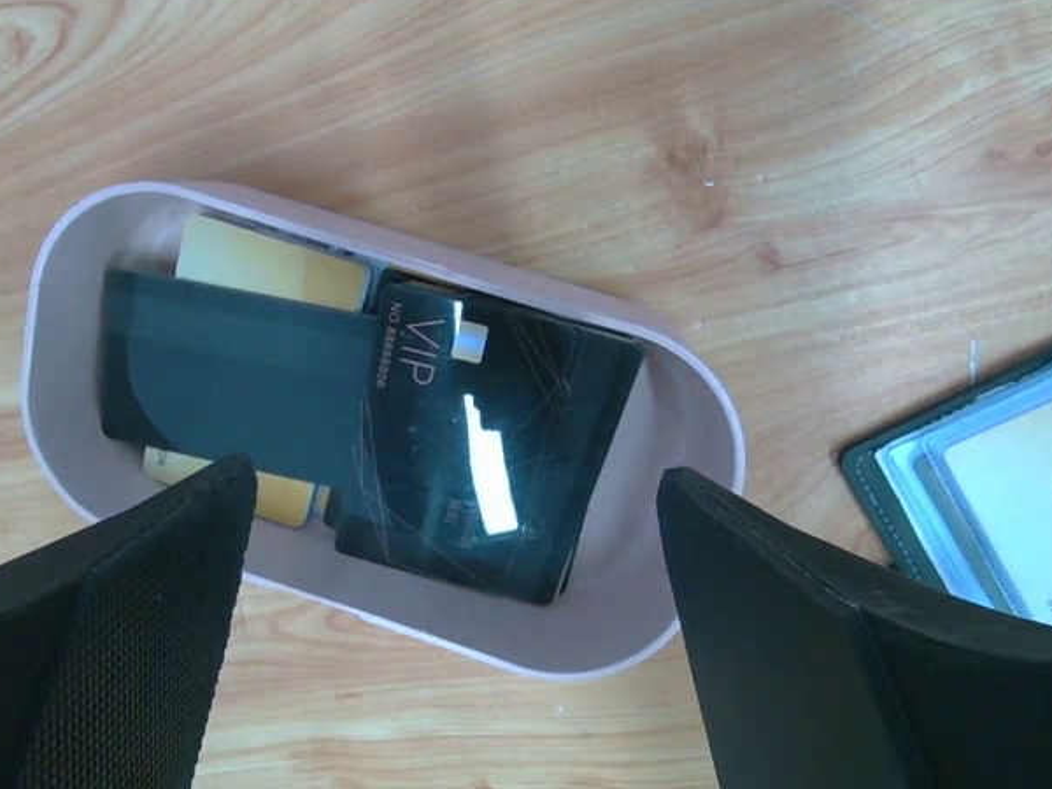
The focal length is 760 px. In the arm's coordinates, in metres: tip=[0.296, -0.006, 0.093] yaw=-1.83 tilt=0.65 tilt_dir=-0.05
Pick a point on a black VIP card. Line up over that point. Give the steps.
Black VIP card: at (493, 439)
Going straight down, the gripper lands at: (498, 388)
Gap right in the image ~ -0.002 m
Gap up in the image ~ -0.015 m
Image right, in the arm's axes = (cos(yaw), sin(yaw)) = (cos(-1.83), sin(-1.83)) = (-0.256, -0.967)
Image up, in the arm's axes = (-sin(yaw), cos(yaw)) = (0.967, -0.256)
Move = gap right * image right + gap up * image up = -0.002 * (-0.256, -0.967) + (-0.015) * (0.967, -0.256) = (-0.014, 0.006) m
New position = tip + move = (0.296, -0.006) + (-0.014, 0.006) = (0.282, 0.000) m
Length of the move = sqrt((-0.014)**2 + 0.006**2) = 0.015 m
Already lined up (within 0.02 m)? 0.015 < 0.02, so yes
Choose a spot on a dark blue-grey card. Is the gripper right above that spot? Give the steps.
Dark blue-grey card: at (228, 379)
Going straight down, the gripper lands at: (498, 388)
Gap right in the image ~ -0.081 m
Gap up in the image ~ -0.002 m
Image right, in the arm's axes = (cos(yaw), sin(yaw)) = (cos(-1.83), sin(-1.83)) = (-0.256, -0.967)
Image up, in the arm's axes = (-sin(yaw), cos(yaw)) = (0.967, -0.256)
Move = gap right * image right + gap up * image up = -0.081 * (-0.256, -0.967) + (-0.002) * (0.967, -0.256) = (0.019, 0.079) m
New position = tip + move = (0.296, -0.006) + (0.019, 0.079) = (0.315, 0.073) m
Length of the move = sqrt(0.019**2 + 0.079**2) = 0.081 m
Lined up (within 0.02 m)? 0.081 >= 0.02, so no
